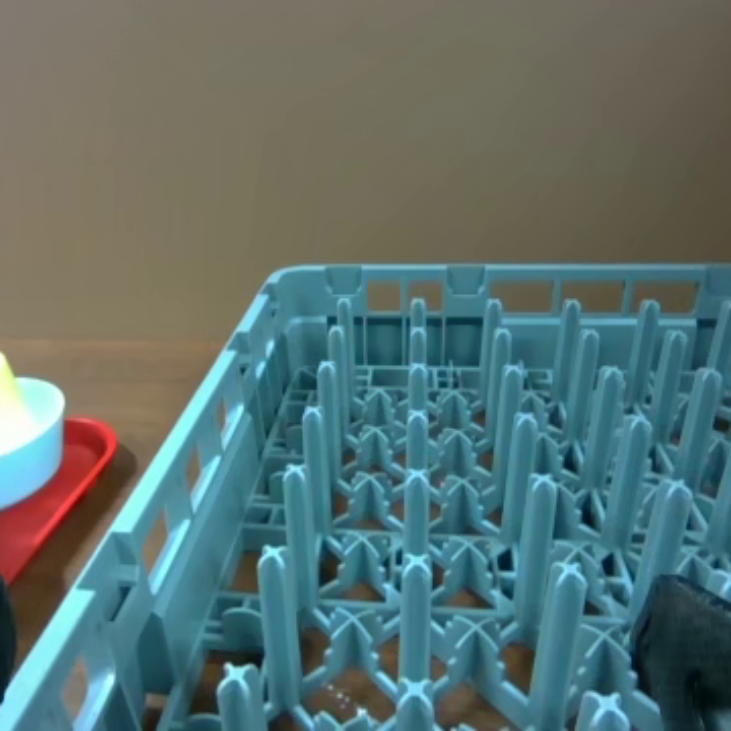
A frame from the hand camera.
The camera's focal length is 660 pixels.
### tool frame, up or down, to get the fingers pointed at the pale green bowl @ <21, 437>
Move the gripper down.

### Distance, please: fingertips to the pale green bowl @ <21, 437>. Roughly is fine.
37 centimetres in a straight line.

